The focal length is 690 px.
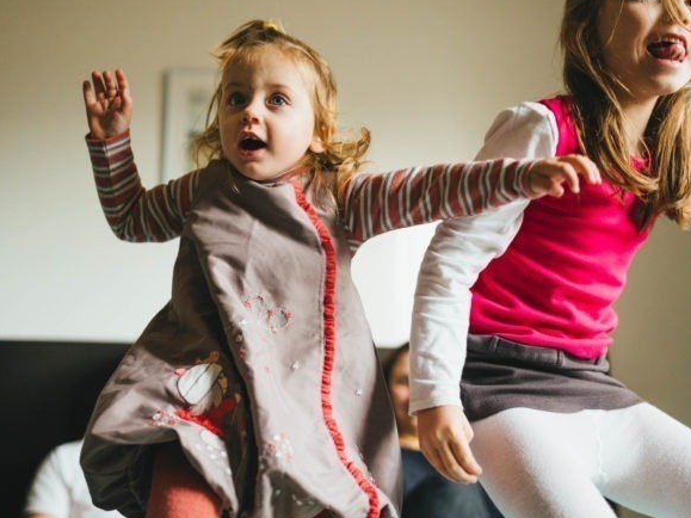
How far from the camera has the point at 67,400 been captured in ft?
6.77

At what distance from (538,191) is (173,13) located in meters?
2.10

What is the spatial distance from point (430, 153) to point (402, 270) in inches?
16.7

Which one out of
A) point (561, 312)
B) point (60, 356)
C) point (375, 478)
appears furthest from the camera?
point (60, 356)

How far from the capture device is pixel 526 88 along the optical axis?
7.95 feet

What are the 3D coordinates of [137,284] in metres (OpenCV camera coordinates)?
(-0.70, 0.09, 2.29)

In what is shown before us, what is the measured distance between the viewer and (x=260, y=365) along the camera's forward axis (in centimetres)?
68

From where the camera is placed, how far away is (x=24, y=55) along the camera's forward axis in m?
2.39

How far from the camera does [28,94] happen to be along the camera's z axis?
7.79 ft

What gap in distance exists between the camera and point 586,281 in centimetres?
89

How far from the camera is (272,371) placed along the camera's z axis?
0.70m

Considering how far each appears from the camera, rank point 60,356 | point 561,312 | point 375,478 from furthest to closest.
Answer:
point 60,356 → point 561,312 → point 375,478

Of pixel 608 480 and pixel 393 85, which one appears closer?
pixel 608 480

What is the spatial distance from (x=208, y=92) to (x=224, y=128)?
1.68 metres

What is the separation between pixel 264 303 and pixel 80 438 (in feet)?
5.15

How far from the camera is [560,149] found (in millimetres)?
828

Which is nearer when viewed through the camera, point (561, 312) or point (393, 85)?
point (561, 312)

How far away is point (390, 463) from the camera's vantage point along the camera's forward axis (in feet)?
2.45

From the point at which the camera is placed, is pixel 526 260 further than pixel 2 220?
No

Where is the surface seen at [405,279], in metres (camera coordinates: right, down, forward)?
(0.20, 0.07, 2.33)

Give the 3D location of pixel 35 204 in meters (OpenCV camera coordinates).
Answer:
(-1.06, -0.19, 2.32)

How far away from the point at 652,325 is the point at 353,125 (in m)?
1.21

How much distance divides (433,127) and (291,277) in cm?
175
